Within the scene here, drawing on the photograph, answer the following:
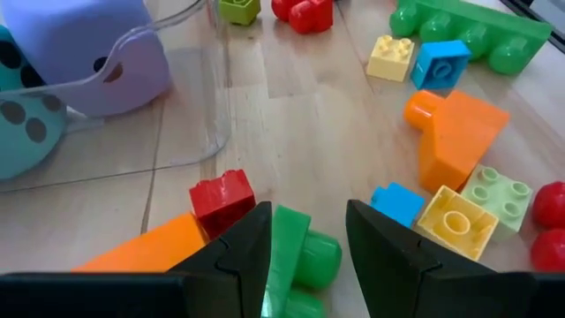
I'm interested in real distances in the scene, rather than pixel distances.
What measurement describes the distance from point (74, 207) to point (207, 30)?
8.46 inches

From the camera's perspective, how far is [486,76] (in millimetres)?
245

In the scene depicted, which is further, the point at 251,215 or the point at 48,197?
the point at 48,197

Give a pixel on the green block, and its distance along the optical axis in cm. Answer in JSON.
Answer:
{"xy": [296, 256], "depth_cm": 13.2}

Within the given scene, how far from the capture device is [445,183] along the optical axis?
0.168 m

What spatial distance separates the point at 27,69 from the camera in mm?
189

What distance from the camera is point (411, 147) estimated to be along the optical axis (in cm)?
20.3

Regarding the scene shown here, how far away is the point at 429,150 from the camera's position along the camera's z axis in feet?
0.577

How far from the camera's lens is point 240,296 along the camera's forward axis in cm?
6.1

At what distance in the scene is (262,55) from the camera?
0.275 m

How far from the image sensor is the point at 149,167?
0.201 meters

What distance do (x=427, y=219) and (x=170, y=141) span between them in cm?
17.9

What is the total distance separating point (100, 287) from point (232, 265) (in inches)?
1.14

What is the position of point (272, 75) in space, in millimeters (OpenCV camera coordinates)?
(-11, -77, 256)

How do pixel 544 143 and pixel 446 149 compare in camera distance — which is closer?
pixel 446 149

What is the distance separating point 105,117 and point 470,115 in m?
0.265

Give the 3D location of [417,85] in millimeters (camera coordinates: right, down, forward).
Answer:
(110, -64, 237)

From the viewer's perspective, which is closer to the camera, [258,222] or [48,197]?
[258,222]
